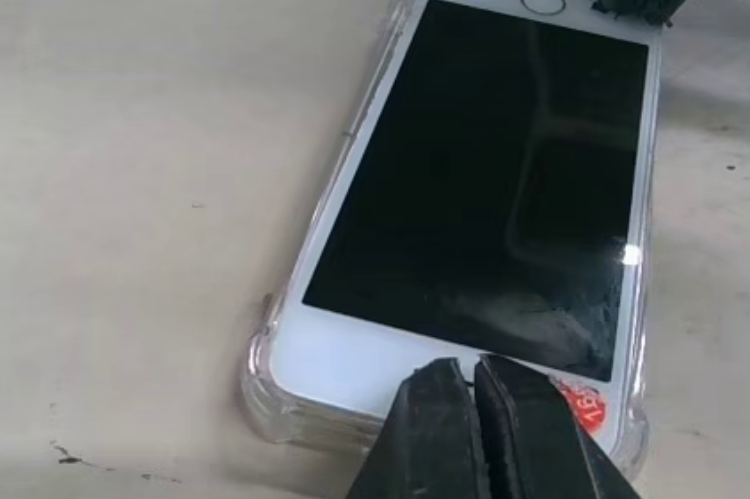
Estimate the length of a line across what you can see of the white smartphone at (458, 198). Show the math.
Physical size ≈ 5.9 cm
Endpoints: (336, 173), (643, 238)
Size in pixels = sqrt((643 - 336)^2 + (238 - 173)^2) = 314 px
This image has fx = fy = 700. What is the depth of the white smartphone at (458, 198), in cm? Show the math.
Distance from the camera = focal length * physical size / size in pixels = 700 * 5.9 / 314 = 13.2 cm
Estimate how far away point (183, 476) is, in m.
0.103
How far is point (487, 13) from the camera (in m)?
0.165
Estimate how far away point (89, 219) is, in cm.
12.9
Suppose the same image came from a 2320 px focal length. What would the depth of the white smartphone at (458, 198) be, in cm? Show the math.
Distance from the camera = focal length * physical size / size in pixels = 2320 * 5.9 / 314 = 43.6 cm
